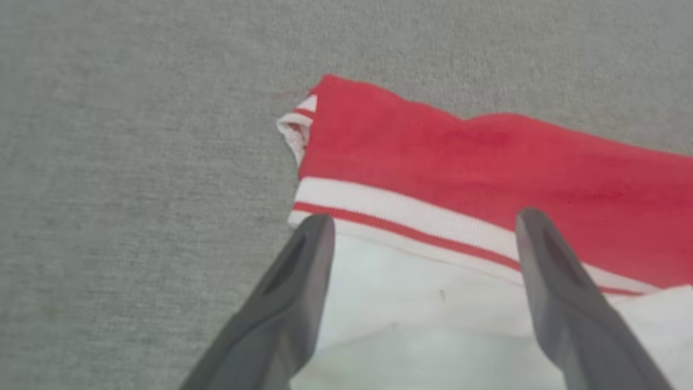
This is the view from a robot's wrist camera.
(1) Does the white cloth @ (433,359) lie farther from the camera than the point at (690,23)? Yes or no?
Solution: No
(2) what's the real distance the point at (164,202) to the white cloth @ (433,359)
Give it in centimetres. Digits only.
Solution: 10.8
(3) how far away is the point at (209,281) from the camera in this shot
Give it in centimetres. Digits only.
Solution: 16.5
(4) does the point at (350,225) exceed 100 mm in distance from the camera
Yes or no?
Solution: Yes
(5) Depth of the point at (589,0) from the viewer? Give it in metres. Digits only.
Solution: 0.263
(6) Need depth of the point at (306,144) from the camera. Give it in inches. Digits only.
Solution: 7.6
